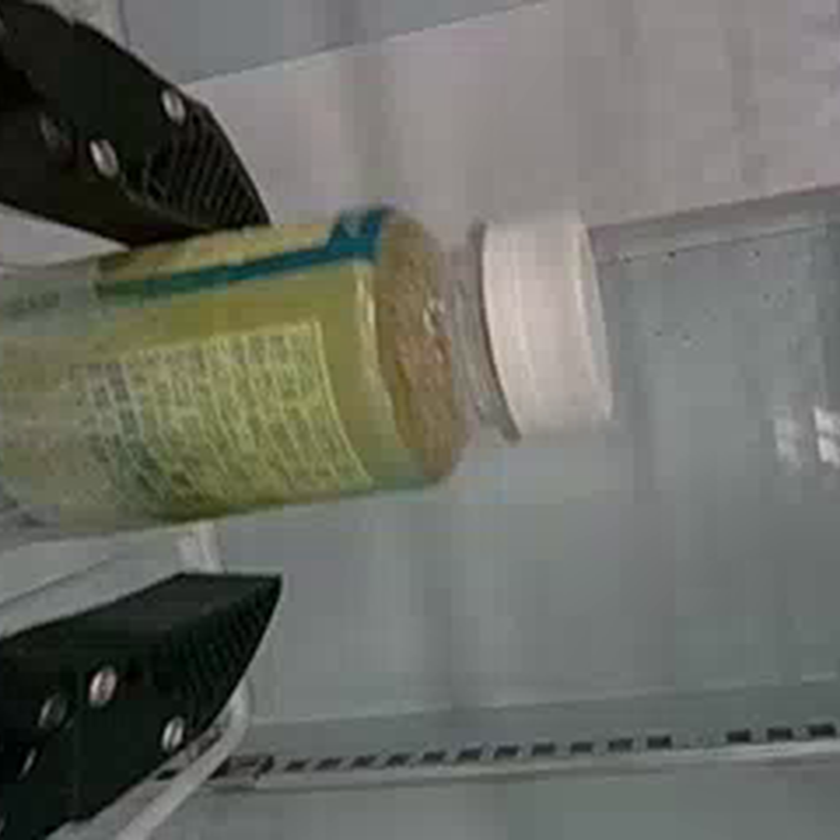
Operator: Estimate the white cap's real width, not how big it looks in the image.
Robot: 0.8 in
Operator: What is the maximum extent of the white cap?
Robot: 1.5 in
Operator: The bottle @ (239,372) is how far from the camera?
Robot: 5.0 in
